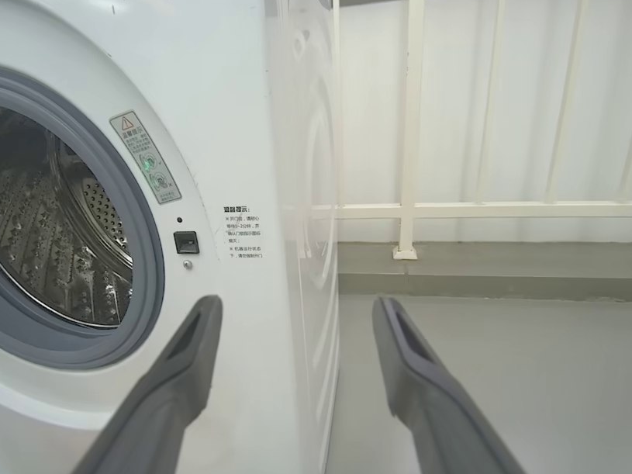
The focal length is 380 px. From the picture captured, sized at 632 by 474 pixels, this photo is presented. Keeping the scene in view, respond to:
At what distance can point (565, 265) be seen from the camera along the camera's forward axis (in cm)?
113.6

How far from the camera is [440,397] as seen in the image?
0.072 m

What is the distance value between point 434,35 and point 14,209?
1084 millimetres

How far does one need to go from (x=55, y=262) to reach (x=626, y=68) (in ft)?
4.713

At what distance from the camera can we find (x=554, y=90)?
110.6 cm

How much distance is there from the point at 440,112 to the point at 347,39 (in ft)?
1.092

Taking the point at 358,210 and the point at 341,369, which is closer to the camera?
the point at 341,369

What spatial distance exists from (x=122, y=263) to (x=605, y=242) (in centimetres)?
139.7

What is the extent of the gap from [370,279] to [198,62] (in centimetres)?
95.4

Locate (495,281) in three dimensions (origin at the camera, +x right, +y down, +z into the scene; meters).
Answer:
(0.504, 0.130, 1.109)

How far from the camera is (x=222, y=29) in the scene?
264 millimetres

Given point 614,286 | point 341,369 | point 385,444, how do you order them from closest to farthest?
point 385,444
point 341,369
point 614,286

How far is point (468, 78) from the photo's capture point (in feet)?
3.692

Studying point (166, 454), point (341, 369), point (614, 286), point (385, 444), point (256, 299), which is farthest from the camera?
point (614, 286)

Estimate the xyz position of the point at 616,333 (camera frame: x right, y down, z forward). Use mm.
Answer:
(721, 232, 933)

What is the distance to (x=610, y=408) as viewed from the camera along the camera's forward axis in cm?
71.3

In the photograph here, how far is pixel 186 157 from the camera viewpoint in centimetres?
29.5

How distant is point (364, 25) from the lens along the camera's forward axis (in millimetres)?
1106

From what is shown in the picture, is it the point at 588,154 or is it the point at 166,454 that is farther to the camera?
the point at 588,154

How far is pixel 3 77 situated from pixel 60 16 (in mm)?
92

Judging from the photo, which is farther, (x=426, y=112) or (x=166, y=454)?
(x=426, y=112)

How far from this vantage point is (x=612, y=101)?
3.618 feet

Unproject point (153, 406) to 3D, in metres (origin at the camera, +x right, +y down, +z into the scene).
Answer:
(-0.031, 0.032, 0.067)
